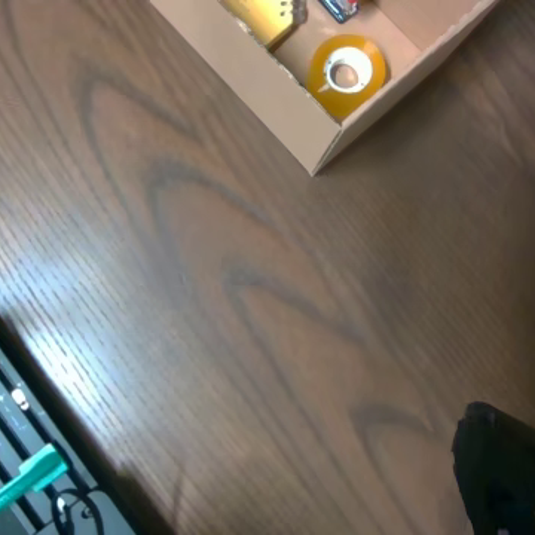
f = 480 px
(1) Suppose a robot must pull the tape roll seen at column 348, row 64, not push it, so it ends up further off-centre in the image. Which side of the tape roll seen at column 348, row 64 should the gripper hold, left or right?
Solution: right
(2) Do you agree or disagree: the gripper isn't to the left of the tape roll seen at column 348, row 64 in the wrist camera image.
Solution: disagree
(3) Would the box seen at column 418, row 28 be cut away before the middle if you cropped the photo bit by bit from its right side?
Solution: yes
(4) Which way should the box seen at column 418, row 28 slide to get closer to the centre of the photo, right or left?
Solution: left
